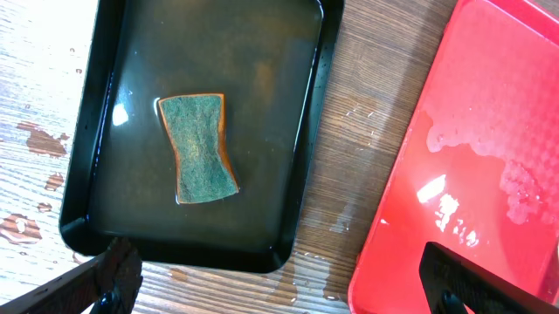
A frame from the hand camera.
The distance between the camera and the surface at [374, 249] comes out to 31.7 cm.
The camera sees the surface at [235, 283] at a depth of 28.8 cm.
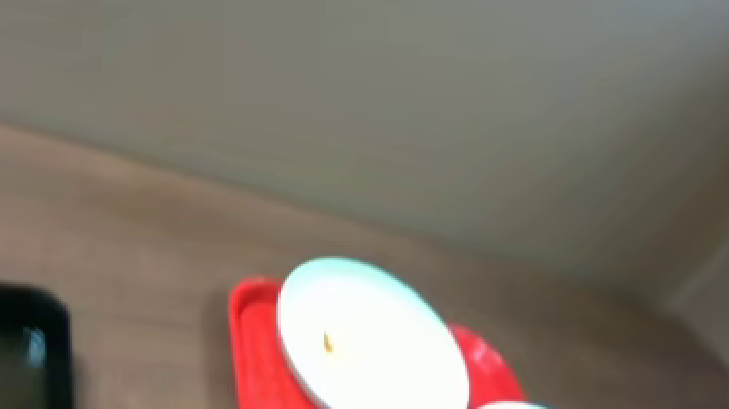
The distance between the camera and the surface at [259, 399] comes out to 47.7 cm.
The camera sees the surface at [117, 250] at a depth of 53.1 cm.
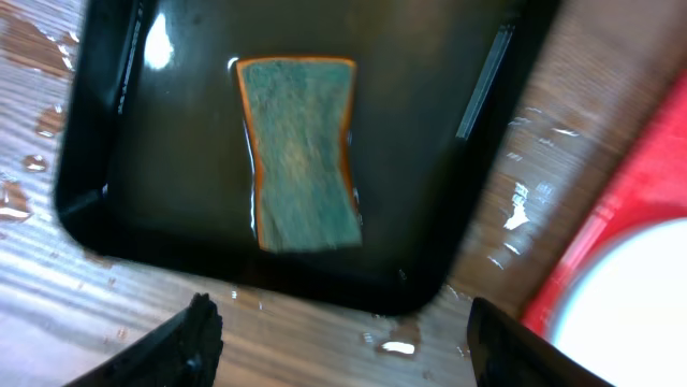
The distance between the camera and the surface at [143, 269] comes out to 19.6 cm.
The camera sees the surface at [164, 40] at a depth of 16.3 cm.
